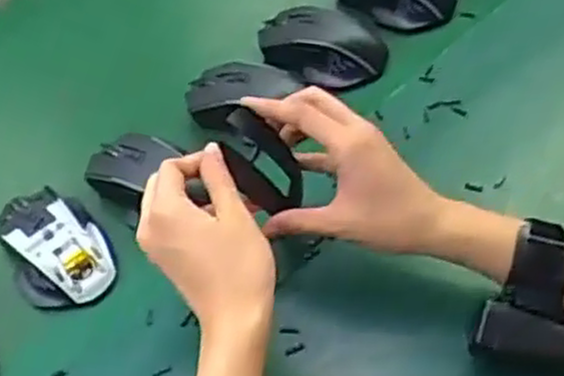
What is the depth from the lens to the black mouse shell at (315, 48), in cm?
70.9
